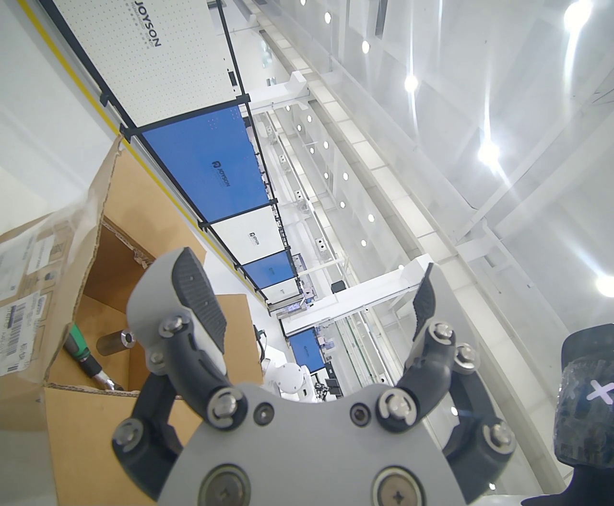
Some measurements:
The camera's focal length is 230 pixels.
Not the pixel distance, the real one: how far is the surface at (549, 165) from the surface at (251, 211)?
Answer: 490.0 cm
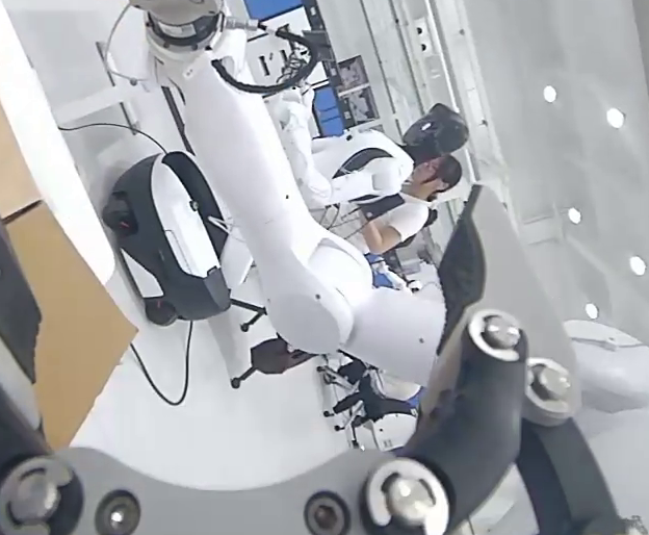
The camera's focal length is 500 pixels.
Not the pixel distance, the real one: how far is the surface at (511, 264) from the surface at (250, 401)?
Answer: 332.6 cm
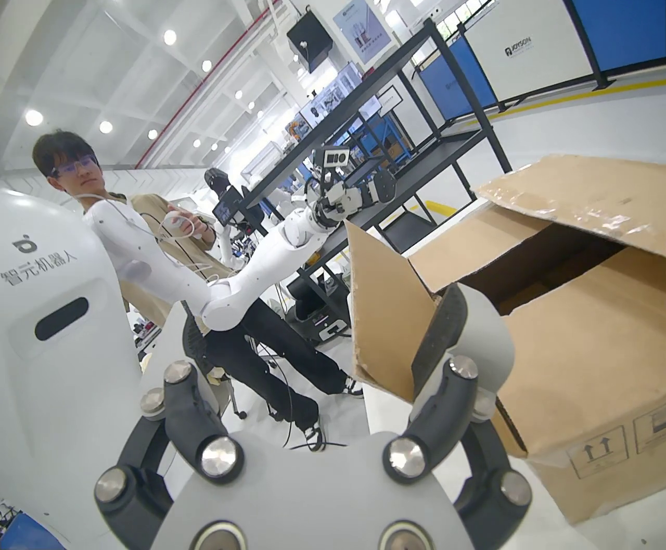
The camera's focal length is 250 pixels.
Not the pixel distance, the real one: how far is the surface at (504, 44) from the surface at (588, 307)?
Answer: 356.9 cm
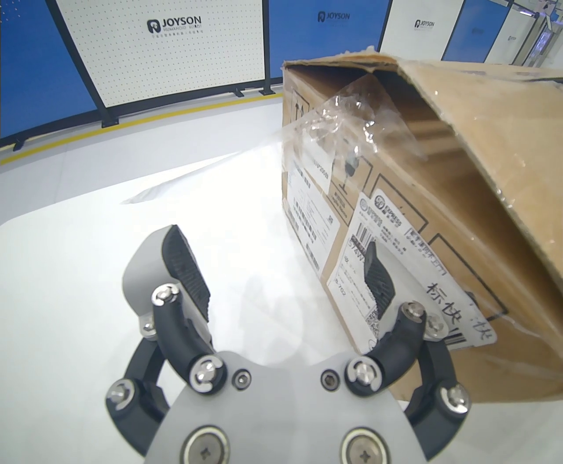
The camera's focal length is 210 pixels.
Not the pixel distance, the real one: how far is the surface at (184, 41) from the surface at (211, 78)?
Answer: 34.4 cm
